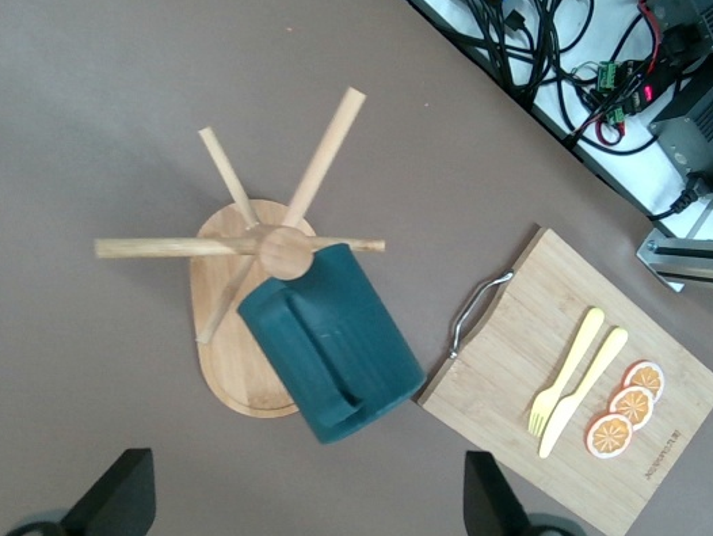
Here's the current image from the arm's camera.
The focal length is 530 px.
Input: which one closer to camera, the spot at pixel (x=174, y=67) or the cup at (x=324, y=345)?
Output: The cup at (x=324, y=345)
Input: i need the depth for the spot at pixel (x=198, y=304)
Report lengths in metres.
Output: 0.50 m
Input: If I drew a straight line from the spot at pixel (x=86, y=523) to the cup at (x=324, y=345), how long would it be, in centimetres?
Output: 17 cm
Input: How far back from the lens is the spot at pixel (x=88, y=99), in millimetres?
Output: 472 mm
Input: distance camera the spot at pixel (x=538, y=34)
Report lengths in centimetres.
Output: 56 cm
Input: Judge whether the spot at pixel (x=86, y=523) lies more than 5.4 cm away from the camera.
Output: Yes
